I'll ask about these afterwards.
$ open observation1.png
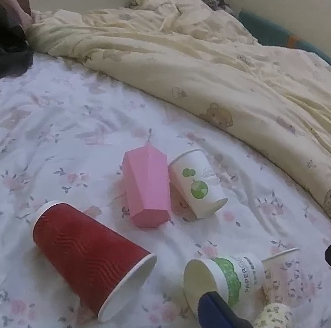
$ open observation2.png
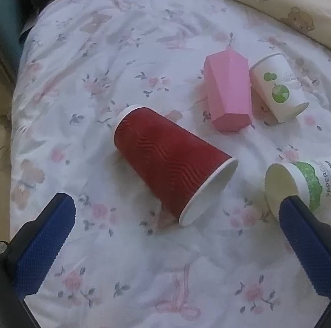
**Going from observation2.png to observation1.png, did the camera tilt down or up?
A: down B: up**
B

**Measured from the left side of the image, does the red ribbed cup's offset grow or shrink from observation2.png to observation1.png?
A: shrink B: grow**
A

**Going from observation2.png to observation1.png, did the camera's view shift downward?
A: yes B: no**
B

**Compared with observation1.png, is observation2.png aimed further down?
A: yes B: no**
A

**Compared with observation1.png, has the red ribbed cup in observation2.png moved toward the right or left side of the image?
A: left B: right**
B

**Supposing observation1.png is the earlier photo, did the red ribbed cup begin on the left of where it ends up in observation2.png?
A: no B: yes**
B

